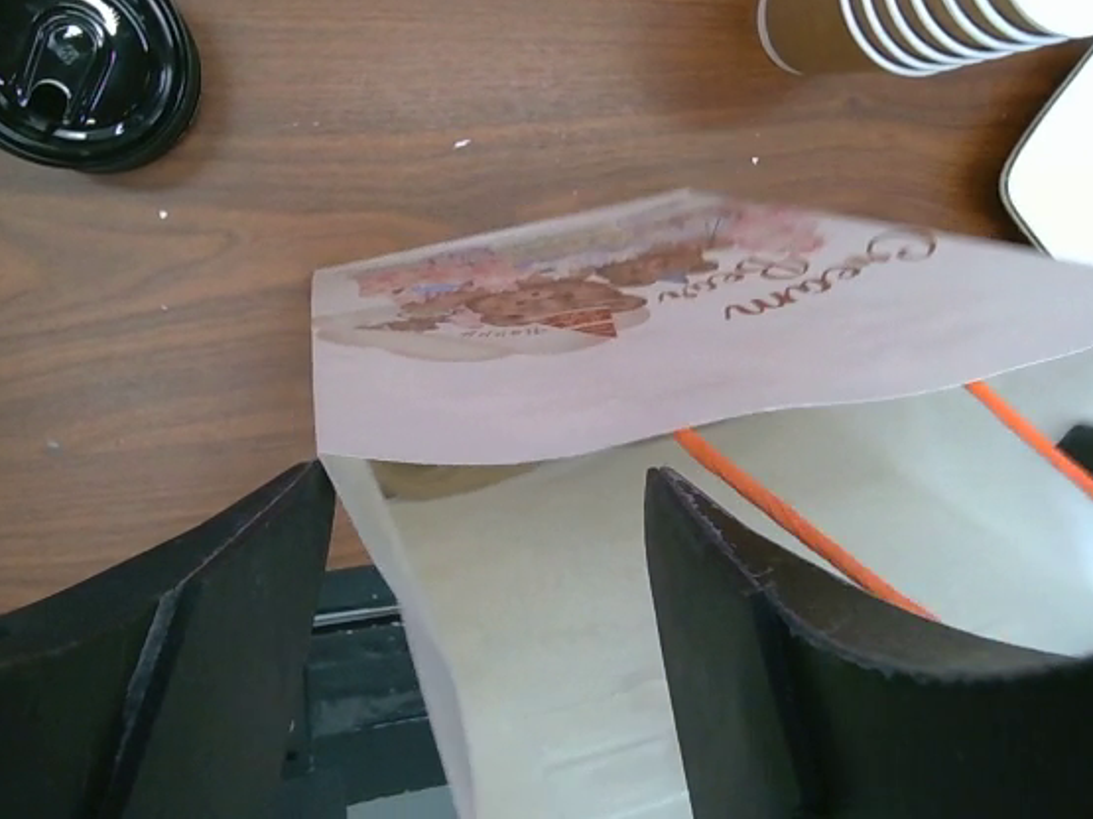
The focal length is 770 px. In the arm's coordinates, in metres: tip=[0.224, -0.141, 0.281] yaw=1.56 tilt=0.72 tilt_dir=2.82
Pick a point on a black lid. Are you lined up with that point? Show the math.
Black lid: at (58, 46)
Going straight down, the gripper lands at: (372, 319)
Offset right in the image ≈ -0.125 m
Offset up in the image ≈ 0.119 m
Image right, in the arm's axes = (cos(yaw), sin(yaw)) = (cos(1.56), sin(1.56)) = (0.011, 1.000)
Image up, in the arm's axes = (-sin(yaw), cos(yaw)) = (-1.000, 0.011)
Move = offset right × image right + offset up × image up = -0.125 × (0.011, 1.000) + 0.119 × (-1.000, 0.011) = (-0.120, -0.124) m
Target = tip + move = (0.224, -0.141) + (-0.120, -0.124) = (0.104, -0.265) m
Distance to move = √((-0.120)² + (-0.124)²) = 0.173 m
Lined up (within 0.02 m)? 0.173 ≥ 0.02, so no
